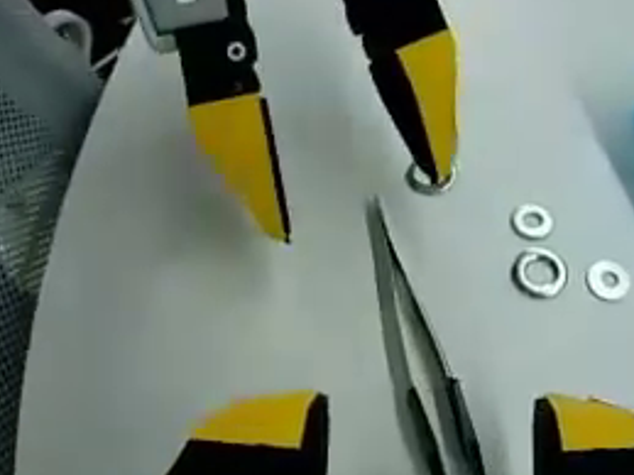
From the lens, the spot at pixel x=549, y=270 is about 6 inches away.
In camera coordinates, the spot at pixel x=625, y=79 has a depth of 8 inches.
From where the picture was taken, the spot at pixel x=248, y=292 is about 7 inches away.
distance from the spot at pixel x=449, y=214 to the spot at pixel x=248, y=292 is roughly 3 inches
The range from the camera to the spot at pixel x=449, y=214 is 7 inches.
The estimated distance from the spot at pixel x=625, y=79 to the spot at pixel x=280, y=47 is 7 inches.
